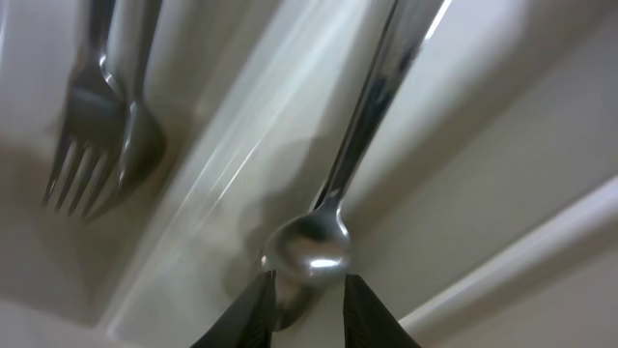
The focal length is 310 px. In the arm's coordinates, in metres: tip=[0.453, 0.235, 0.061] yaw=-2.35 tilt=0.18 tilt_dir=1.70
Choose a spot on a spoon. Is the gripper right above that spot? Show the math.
Spoon: pixel (307, 246)
Going straight down, the gripper lands at: (321, 177)
Gap right in the image ≈ -0.004 m
Gap up in the image ≈ -0.025 m
Image right, in the arm's axes = (cos(yaw), sin(yaw)) = (cos(-2.35), sin(-2.35)) = (-0.703, -0.711)
Image up, in the arm's axes = (-sin(yaw), cos(yaw)) = (0.711, -0.703)
Move = gap right * image right + gap up * image up = -0.004 * (-0.703, -0.711) + (-0.025) * (0.711, -0.703) = (-0.015, 0.020) m
Target = tip + move = (0.453, 0.235) + (-0.015, 0.020) = (0.438, 0.255) m
Distance to move = sqrt((-0.015)^2 + 0.020^2) = 0.025 m
Lined up (within 0.02 m)? 0.025 >= 0.02, so no
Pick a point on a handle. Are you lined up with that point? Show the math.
Handle: pixel (415, 15)
Going straight down, the gripper lands at: (321, 177)
Gap right in the image ≈ 0.031 m
Gap up in the image ≈ 0.068 m
Image right, in the arm's axes = (cos(yaw), sin(yaw)) = (cos(-2.35), sin(-2.35)) = (-0.703, -0.711)
Image up, in the arm's axes = (-sin(yaw), cos(yaw)) = (0.711, -0.703)
Move = gap right * image right + gap up * image up = 0.031 * (-0.703, -0.711) + 0.068 * (0.711, -0.703) = (0.027, -0.070) m
Target = tip + move = (0.453, 0.235) + (0.027, -0.070) = (0.480, 0.165) m
Distance to move = sqrt(0.027^2 + (-0.070)^2) = 0.075 m
Lined up (within 0.02 m)? 0.075 >= 0.02, so no
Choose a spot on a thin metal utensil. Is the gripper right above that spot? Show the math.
Thin metal utensil: pixel (93, 127)
Going straight down, the gripper lands at: (321, 177)
Gap right in the image ≈ -0.098 m
Gap up in the image ≈ 0.025 m
Image right, in the arm's axes = (cos(yaw), sin(yaw)) = (cos(-2.35), sin(-2.35)) = (-0.703, -0.711)
Image up, in the arm's axes = (-sin(yaw), cos(yaw)) = (0.711, -0.703)
Move = gap right * image right + gap up * image up = -0.098 * (-0.703, -0.711) + 0.025 * (0.711, -0.703) = (0.087, 0.052) m
Target = tip + move = (0.453, 0.235) + (0.087, 0.052) = (0.540, 0.287) m
Distance to move = sqrt(0.087^2 + 0.052^2) = 0.101 m
Lined up (within 0.02 m)? 0.101 >= 0.02, so no
